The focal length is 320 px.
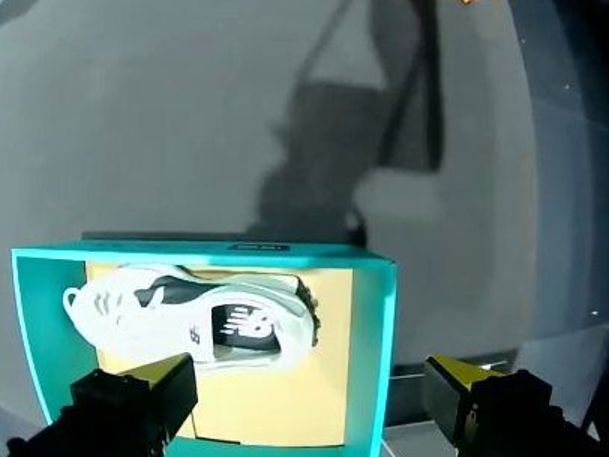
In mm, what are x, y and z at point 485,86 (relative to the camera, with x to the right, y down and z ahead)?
(256, -211, 372)

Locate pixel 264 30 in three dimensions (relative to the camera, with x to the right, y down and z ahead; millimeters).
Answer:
(-56, -263, 361)

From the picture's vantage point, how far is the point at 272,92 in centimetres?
36.4

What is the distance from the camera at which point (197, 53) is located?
1.180 ft

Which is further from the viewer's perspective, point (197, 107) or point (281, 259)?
point (197, 107)

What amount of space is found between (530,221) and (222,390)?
492 mm

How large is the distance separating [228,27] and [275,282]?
1.111 feet

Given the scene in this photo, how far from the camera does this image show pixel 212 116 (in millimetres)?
363

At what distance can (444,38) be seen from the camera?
368 millimetres

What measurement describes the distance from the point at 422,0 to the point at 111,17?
48.2 cm

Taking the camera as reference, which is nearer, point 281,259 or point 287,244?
point 281,259

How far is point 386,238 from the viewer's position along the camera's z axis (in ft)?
1.22

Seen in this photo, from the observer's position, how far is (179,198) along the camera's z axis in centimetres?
36.4

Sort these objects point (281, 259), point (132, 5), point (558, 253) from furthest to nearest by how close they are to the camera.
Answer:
point (558, 253) → point (132, 5) → point (281, 259)

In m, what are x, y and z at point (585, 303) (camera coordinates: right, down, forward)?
(1.526, 0.386, 1.186)

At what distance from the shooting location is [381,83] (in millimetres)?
368

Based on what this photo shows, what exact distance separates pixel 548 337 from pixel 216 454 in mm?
1606

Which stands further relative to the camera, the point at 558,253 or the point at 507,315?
the point at 558,253

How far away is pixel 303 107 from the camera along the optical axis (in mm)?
366

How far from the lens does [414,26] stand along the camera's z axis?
36.6cm

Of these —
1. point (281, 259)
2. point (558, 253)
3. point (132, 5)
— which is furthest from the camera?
point (558, 253)

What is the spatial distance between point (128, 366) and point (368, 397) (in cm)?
32.1
